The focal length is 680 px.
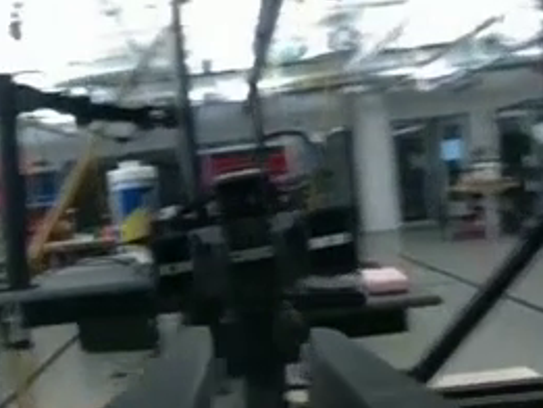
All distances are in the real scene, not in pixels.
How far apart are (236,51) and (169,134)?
107.92 inches

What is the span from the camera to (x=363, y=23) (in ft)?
14.228

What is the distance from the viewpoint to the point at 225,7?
4104 mm

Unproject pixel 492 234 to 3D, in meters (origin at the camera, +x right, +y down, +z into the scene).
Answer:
(1.431, 0.205, 4.599)

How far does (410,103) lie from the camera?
4.481 meters

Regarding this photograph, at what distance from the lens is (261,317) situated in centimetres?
72.3

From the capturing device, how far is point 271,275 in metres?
0.714

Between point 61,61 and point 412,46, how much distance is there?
2.198m

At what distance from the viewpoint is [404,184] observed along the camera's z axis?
4.575m

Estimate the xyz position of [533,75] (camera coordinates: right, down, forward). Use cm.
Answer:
(164.3, -80.5, 451.1)

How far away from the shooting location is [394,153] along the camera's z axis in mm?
4538

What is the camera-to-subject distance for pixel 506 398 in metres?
0.784

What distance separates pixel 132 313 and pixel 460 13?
380.4cm

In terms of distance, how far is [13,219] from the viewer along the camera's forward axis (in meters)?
1.110

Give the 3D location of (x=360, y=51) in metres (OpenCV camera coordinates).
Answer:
(0.545, -0.957, 4.382)

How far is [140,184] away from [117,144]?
0.371 ft
